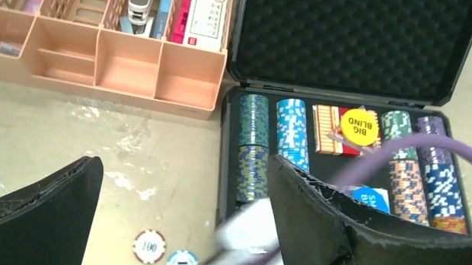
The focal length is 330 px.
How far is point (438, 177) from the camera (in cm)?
42.6
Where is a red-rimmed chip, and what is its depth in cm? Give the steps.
Pixel: (149, 244)
Opposite edges: (149, 229), (149, 263)
Size in the image = 263 - 229 = 34 px
Actual size: about 4.0 cm
Depth = focal length * actual size / size in the image = 330 * 4.0 / 34 = 38.8 cm
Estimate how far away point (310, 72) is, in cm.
46.7
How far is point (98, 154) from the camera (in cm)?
44.0
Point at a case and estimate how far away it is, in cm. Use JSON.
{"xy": [362, 1], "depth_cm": 44.2}
